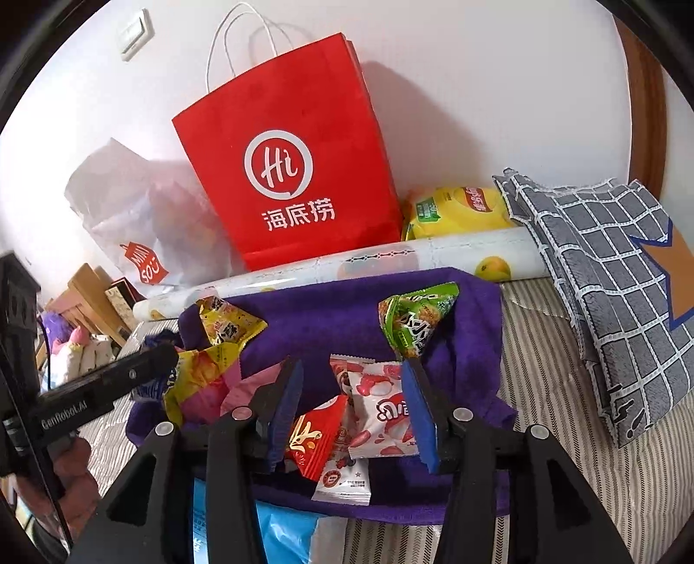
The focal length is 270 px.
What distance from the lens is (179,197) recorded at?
1.040 feet

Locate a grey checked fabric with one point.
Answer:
(607,282)

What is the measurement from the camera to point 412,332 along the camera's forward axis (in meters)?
0.192

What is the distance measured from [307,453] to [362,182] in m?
0.243

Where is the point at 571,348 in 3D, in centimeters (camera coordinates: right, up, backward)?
(19.2, -4.7, -17.3)

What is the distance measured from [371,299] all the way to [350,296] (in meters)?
0.021

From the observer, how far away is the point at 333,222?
0.295 metres

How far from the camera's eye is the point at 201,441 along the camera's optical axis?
65mm

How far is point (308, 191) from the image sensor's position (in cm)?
27.4

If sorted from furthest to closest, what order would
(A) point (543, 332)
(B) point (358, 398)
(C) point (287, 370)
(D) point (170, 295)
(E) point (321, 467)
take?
1. (D) point (170, 295)
2. (A) point (543, 332)
3. (B) point (358, 398)
4. (E) point (321, 467)
5. (C) point (287, 370)

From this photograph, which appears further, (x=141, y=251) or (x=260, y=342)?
(x=141, y=251)

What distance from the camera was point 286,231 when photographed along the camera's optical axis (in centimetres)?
31.6

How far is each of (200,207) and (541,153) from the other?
0.522m

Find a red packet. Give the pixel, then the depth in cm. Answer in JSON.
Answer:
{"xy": [317, 438], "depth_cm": 13.8}

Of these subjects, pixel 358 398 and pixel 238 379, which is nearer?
pixel 358 398

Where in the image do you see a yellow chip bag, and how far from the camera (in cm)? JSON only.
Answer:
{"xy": [460, 212], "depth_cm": 29.3}

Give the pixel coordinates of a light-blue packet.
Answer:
(286, 534)

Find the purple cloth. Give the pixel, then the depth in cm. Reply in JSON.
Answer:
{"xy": [325, 321], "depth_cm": 27.3}

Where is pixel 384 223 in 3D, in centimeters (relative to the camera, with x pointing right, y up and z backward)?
(3.6, 8.0, -28.8)

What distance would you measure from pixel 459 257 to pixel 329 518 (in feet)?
0.787

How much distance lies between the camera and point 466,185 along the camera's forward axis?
13.52 inches

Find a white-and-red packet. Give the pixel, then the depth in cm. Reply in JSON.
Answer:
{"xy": [382, 412], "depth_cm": 14.8}

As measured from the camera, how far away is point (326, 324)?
0.270 m
